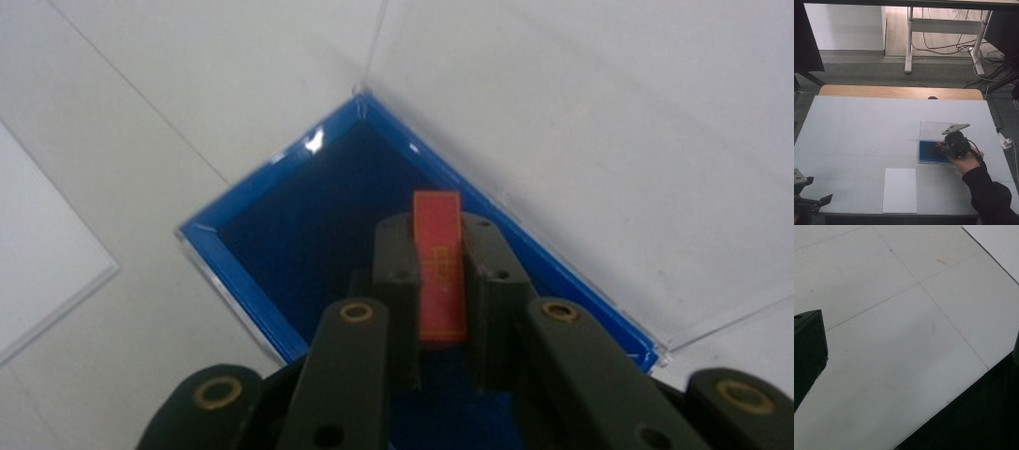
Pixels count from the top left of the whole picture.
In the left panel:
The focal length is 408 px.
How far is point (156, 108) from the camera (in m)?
0.17
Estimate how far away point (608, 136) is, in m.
0.17
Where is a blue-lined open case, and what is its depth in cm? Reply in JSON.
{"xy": [309, 226], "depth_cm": 13.5}
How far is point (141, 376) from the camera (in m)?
0.13
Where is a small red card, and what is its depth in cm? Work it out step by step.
Location: (437, 261)
Endpoints: (436, 191), (441, 342)
Apparent span = √((441 − 436)² + (342 − 191)²) = 151 px
Real span ≈ 3.4 cm
Depth = focal length × real span ÷ apparent span = 408 × 3.4 ÷ 151 = 9.2 cm
